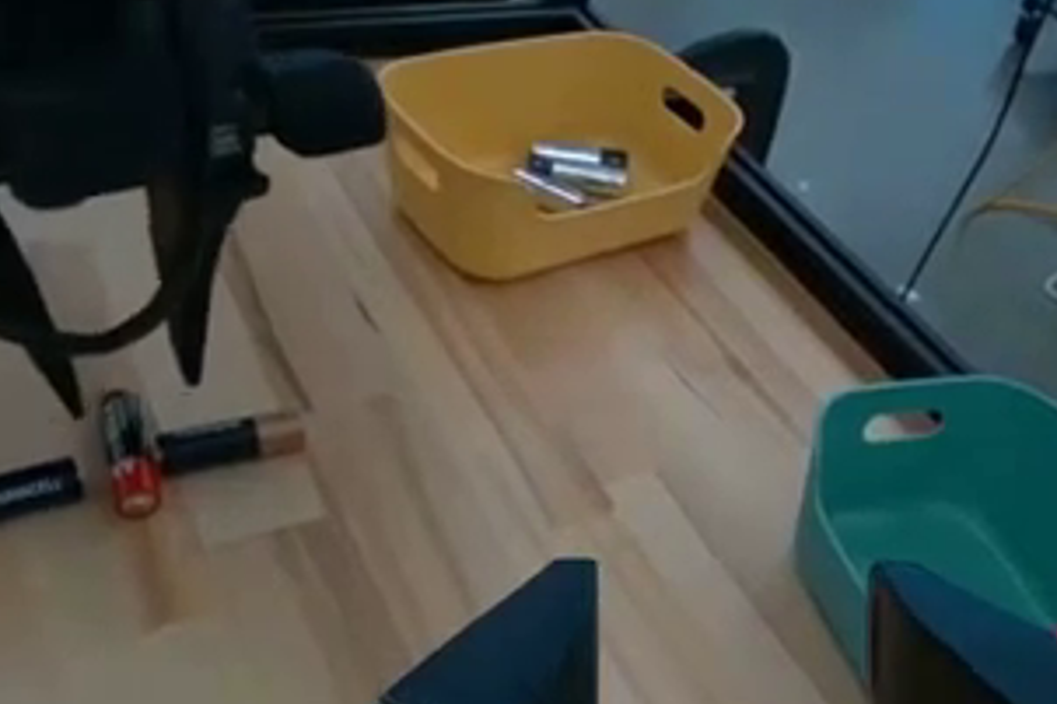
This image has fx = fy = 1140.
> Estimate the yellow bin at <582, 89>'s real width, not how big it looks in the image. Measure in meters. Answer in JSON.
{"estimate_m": 0.162}
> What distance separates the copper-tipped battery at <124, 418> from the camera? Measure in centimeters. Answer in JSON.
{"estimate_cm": 37.9}
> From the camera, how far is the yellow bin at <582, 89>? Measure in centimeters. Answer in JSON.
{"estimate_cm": 56.9}
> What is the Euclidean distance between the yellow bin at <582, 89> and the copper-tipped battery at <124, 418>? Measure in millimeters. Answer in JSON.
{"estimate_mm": 291}
